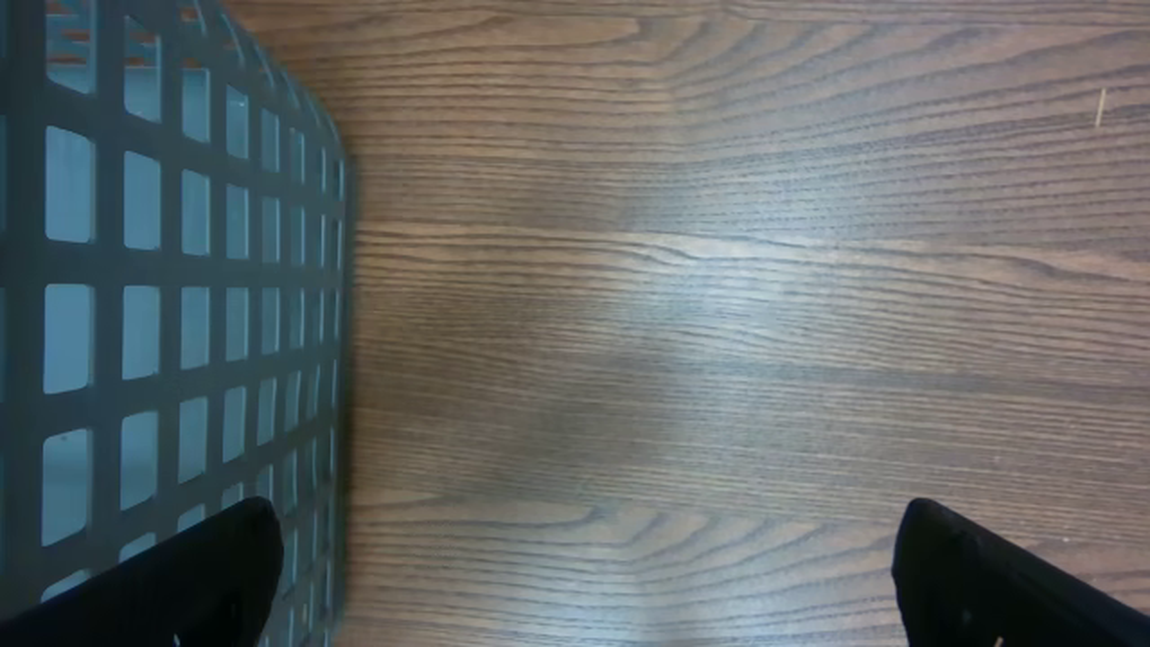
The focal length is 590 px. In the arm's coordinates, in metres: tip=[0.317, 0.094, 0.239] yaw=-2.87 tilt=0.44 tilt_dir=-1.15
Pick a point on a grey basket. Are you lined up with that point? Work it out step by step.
Grey basket: at (176, 227)
Spot straight below the gripper: (606, 375)
Offset right in the image ≈ -0.140 m
Offset up in the image ≈ 0.063 m
Image right, in the arm's axes = (cos(yaw), sin(yaw)) = (cos(-2.87), sin(-2.87)) = (-0.963, -0.268)
Image up, in the arm's axes = (-sin(yaw), cos(yaw)) = (0.268, -0.963)
Move = offset right * image right + offset up * image up = -0.140 * (-0.963, -0.268) + 0.063 * (0.268, -0.963) = (0.152, -0.023) m
Target = tip + move = (0.317, 0.094) + (0.152, -0.023) = (0.469, 0.071) m
Length of the move = sqrt(0.152^2 + (-0.023)^2) = 0.154 m
Lined up (within 0.02 m)? 0.154 >= 0.02, so no
